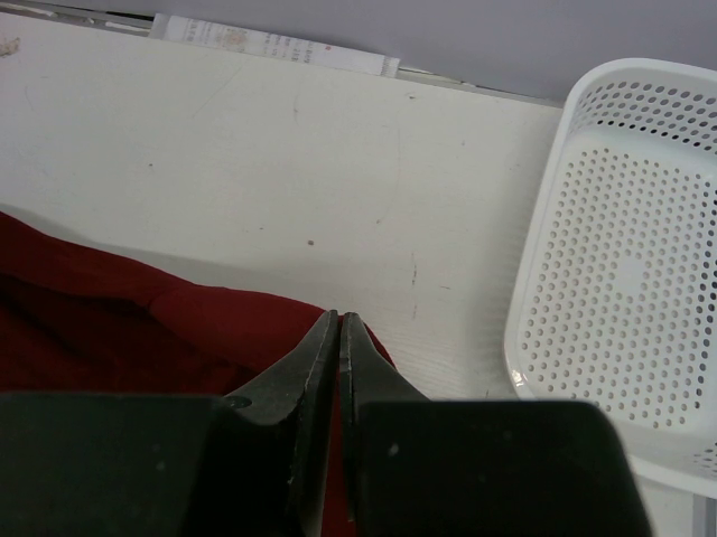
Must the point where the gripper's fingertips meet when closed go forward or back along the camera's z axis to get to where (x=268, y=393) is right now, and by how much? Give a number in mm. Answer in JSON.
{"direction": "back", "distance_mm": 70}

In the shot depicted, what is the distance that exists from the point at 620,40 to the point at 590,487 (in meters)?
0.533

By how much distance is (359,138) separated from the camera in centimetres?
48.9

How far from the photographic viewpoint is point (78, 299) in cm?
39.8

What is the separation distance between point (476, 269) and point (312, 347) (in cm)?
35.9

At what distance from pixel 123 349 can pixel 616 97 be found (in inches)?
20.79

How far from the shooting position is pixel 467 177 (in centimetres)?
47.0

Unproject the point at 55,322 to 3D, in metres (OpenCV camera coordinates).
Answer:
(-0.279, 0.044, 0.399)

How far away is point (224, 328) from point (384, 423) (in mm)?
338

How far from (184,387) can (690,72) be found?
0.541 meters

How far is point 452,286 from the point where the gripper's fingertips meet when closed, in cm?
30.6

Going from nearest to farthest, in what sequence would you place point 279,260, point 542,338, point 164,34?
1. point 542,338
2. point 279,260
3. point 164,34

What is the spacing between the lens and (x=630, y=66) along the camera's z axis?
39.8 cm

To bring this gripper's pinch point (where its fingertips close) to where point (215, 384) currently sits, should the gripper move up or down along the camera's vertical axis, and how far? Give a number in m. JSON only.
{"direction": "down", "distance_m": 0.081}

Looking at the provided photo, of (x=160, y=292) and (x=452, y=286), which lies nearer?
(x=160, y=292)

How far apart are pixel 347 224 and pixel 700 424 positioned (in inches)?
14.86

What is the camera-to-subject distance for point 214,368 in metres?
0.393

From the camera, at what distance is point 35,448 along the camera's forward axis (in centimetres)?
3.1

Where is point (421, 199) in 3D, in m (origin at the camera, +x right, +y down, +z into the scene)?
(0.067, -0.080, 0.466)

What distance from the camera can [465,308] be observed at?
0.432 m

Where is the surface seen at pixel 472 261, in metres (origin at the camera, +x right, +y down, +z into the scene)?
(0.115, -0.014, 0.445)

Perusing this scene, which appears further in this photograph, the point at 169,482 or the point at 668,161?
the point at 668,161

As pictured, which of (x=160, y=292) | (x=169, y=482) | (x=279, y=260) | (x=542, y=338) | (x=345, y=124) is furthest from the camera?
(x=345, y=124)

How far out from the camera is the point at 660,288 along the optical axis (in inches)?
16.72

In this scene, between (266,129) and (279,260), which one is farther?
(266,129)

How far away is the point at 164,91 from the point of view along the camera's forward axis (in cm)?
51.9

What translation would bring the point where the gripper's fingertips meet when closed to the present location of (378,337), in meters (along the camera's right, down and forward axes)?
(0.025, 0.044, 0.279)
